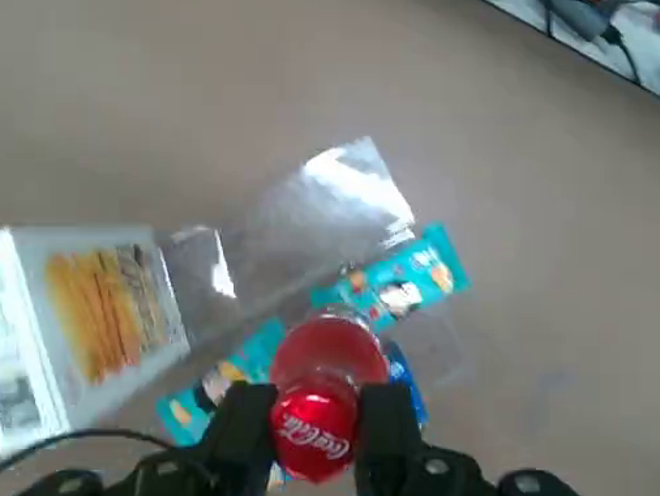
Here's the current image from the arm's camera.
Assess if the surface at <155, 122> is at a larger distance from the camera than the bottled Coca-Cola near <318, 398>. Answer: Yes.
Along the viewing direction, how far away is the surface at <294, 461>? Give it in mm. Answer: 124 millimetres.
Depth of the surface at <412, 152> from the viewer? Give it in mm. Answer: 515 millimetres.
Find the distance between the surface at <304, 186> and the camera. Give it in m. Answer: 0.375 metres.
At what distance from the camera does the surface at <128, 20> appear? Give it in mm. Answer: 523 millimetres.
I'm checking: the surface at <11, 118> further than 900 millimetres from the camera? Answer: No.
